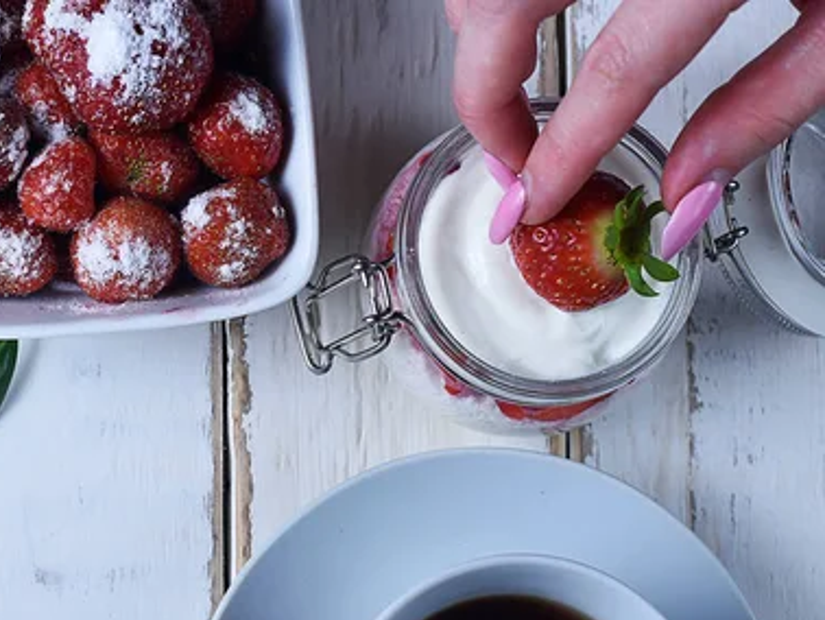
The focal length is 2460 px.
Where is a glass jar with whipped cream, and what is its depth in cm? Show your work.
Location: (489, 300)
Edge pixels: (319, 278), (682, 330)
Span in pixels = sqrt((682 - 319)^2 + (330 - 278)^2) = 367 px
Physical span ≈ 9.4 cm
Distance from the camera = focal length * physical span / span in pixels = 2460 * 9.4 / 367 = 63.0 cm
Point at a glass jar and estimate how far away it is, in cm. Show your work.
Location: (437, 346)
Edge pixels: (302, 293), (677, 332)
Span in pixels = sqrt((677 - 302)^2 + (332 - 293)^2) = 377 px
Physical span ≈ 9.8 cm
Distance from the camera = focal length * physical span / span in pixels = 2460 * 9.8 / 377 = 63.9 cm
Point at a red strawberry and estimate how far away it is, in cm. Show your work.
Location: (592, 247)
Edge pixels: (524, 276), (664, 210)
Span in pixels = sqrt((664 - 524)^2 + (276 - 210)^2) = 155 px
Physical span ≈ 3.8 cm
Distance from the camera = focal length * physical span / span in pixels = 2460 * 3.8 / 155 = 60.3 cm
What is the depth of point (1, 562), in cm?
69.0
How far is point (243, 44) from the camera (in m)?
0.663
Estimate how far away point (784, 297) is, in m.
0.679
